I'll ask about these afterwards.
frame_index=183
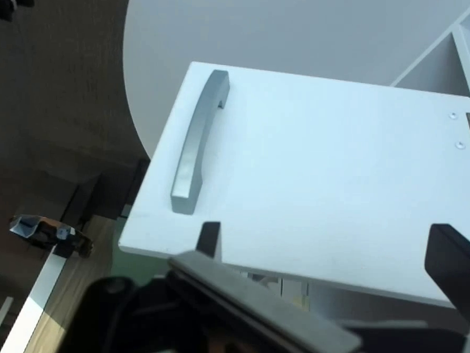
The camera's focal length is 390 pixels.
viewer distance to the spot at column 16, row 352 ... 2.11 m.
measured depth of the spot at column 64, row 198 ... 2.37 m.
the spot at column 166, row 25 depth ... 0.52 m.
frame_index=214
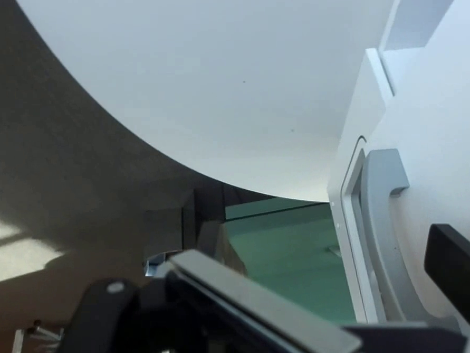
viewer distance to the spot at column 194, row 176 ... 2.12 m.
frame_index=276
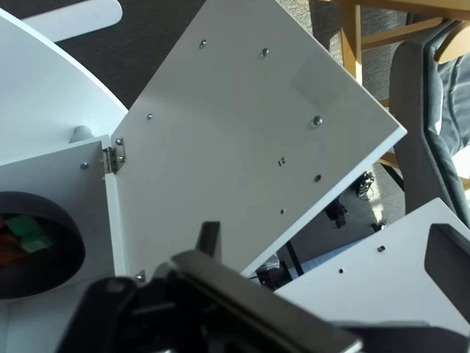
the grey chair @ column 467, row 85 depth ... 1.29 m.
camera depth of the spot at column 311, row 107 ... 0.25 m.
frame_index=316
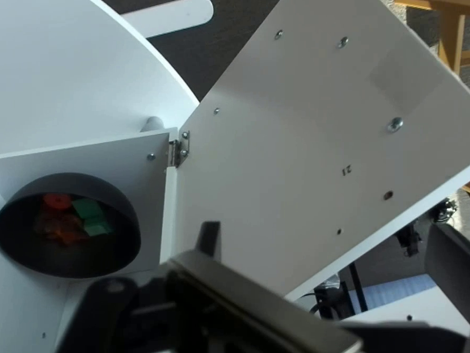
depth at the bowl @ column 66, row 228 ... 0.54 m.
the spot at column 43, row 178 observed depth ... 0.48 m.
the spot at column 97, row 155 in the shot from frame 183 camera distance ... 2.13 m.
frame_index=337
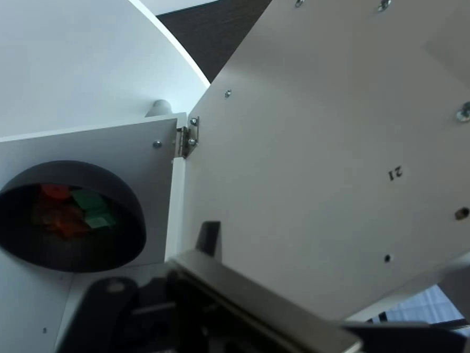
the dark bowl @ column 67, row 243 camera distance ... 0.51 m.
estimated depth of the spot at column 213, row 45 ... 1.27 m.
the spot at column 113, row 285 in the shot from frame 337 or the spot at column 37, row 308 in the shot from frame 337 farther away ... The spot at column 37, row 308 in the shot from frame 337.
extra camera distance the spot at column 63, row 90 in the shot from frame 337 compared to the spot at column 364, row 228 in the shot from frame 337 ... 0.33 m.
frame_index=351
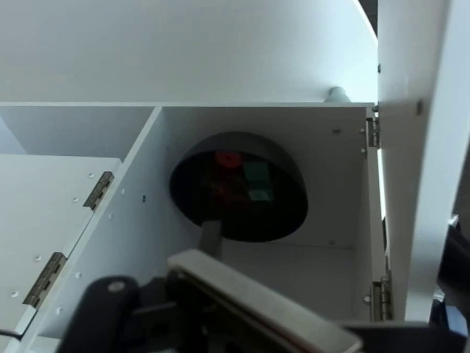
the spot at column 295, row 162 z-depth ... 0.46 m.
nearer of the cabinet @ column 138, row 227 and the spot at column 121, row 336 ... The spot at column 121, row 336.
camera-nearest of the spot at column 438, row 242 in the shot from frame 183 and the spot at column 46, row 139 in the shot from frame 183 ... The spot at column 438, row 242 in the shot from frame 183.
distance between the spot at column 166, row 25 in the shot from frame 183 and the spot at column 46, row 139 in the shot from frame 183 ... 1.81 m.
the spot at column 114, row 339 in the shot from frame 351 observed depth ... 0.08 m.
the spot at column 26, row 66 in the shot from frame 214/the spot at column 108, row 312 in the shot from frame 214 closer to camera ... The spot at column 108, row 312 in the shot from frame 214.
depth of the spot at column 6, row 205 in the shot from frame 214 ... 2.19 m.
